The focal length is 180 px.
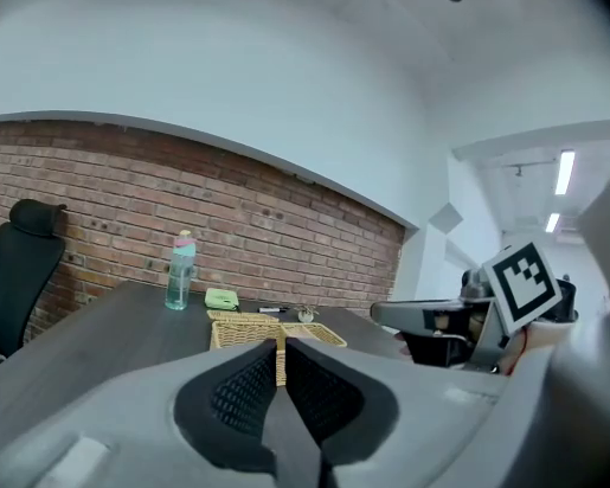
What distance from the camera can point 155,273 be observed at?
0.63 metres

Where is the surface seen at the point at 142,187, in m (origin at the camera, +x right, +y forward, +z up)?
(-0.707, 0.590, 0.260)

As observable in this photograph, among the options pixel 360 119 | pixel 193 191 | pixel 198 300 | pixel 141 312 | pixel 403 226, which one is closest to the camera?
pixel 141 312

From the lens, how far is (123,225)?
0.56m

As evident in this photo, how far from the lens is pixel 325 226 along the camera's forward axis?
1.04 m

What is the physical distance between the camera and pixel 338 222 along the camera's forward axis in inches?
42.65

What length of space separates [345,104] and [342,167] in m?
0.43

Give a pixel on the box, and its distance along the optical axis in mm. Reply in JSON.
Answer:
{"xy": [263, 332], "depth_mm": 410}

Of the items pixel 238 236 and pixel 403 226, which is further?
pixel 403 226

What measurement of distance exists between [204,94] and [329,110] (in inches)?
25.38

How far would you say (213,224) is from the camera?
2.472 feet

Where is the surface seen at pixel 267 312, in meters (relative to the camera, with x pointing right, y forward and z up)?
(-0.162, 0.734, -0.298)

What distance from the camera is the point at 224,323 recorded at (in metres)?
0.36

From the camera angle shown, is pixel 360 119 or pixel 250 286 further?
pixel 360 119

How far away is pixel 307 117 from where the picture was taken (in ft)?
2.65

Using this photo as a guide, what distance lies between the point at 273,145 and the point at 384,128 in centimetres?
86.3

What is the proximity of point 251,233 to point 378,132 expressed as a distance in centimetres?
104.9

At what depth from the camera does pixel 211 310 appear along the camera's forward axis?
0.58 m
